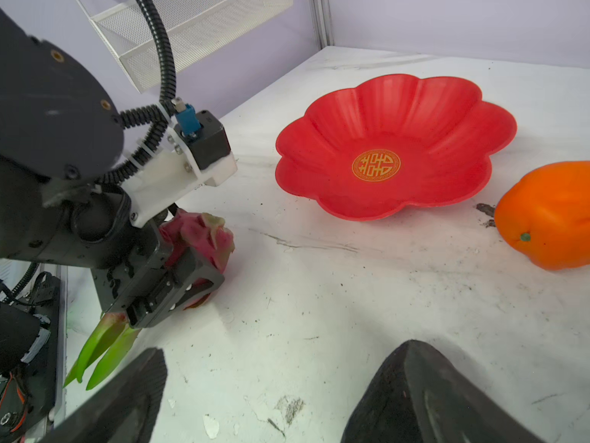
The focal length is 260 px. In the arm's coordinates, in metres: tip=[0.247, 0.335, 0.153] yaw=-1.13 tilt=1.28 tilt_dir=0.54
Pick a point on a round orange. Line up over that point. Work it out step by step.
Round orange: pixel (570, 216)
Where the gripper would land: (336, 423)
Offset right in the image ~ 0.180 m
Offset up in the image ~ 0.086 m
Image right, in the arm's axes = (cos(yaw), sin(yaw)) = (cos(-1.13), sin(-1.13)) = (0.427, -0.904)
Image up, in the arm's axes = (-sin(yaw), cos(yaw)) = (0.904, 0.427)
Move = offset right * image right + offset up * image up = 0.180 * (0.427, -0.904) + 0.086 * (0.904, 0.427) = (0.155, -0.126) m
Goal = tip + move = (0.247, 0.335) + (0.155, -0.126) = (0.402, 0.209) m
Distance to move = sqrt(0.155**2 + (-0.126)**2) = 0.200 m
Lined up before moving (within 0.02 m)? 0.200 >= 0.02, so no
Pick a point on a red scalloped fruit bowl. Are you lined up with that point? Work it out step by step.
Red scalloped fruit bowl: pixel (397, 109)
Where the gripper would land: (336, 423)
Offset right in the image ~ 0.145 m
Offset up in the image ~ 0.325 m
Image right, in the arm's axes = (cos(yaw), sin(yaw)) = (cos(-1.13), sin(-1.13)) = (0.427, -0.904)
Image up, in the arm's axes = (-sin(yaw), cos(yaw)) = (0.904, 0.427)
Move = offset right * image right + offset up * image up = 0.145 * (0.427, -0.904) + 0.325 * (0.904, 0.427) = (0.356, 0.008) m
Goal = tip + move = (0.247, 0.335) + (0.356, 0.008) = (0.603, 0.343) m
Distance to move = sqrt(0.356**2 + 0.008**2) = 0.356 m
Lined up (within 0.02 m)? 0.356 >= 0.02, so no
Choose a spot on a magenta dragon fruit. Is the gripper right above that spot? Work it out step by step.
Magenta dragon fruit: pixel (198, 236)
Where the gripper would land: (336, 423)
Offset right in the image ~ -0.091 m
Offset up in the image ~ 0.118 m
Image right, in the arm's axes = (cos(yaw), sin(yaw)) = (cos(-1.13), sin(-1.13)) = (0.427, -0.904)
Image up, in the arm's axes = (-sin(yaw), cos(yaw)) = (0.904, 0.427)
Move = offset right * image right + offset up * image up = -0.091 * (0.427, -0.904) + 0.118 * (0.904, 0.427) = (0.068, 0.133) m
Goal = tip + move = (0.247, 0.335) + (0.068, 0.133) = (0.315, 0.468) m
Distance to move = sqrt(0.068**2 + 0.133**2) = 0.149 m
Lined up (within 0.02 m)? 0.149 >= 0.02, so no
